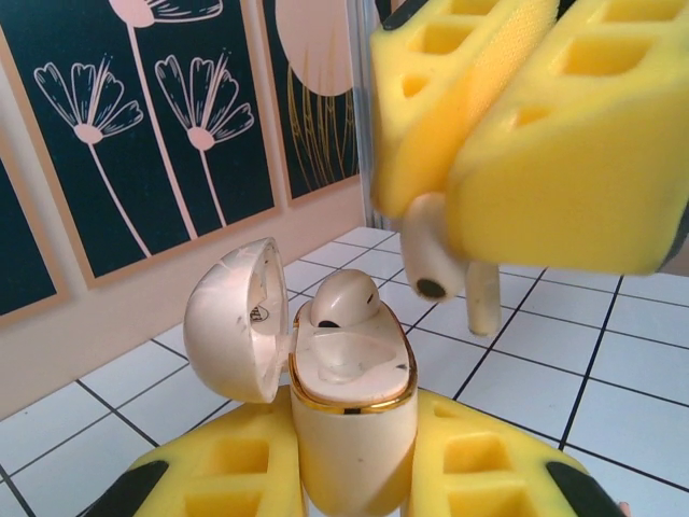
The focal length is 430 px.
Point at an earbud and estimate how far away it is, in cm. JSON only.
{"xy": [348, 296], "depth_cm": 8.6}
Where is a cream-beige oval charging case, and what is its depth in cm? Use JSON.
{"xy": [238, 341], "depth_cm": 7.2}
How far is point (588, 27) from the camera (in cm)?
6.4
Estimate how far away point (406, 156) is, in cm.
6.4
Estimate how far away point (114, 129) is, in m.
0.507
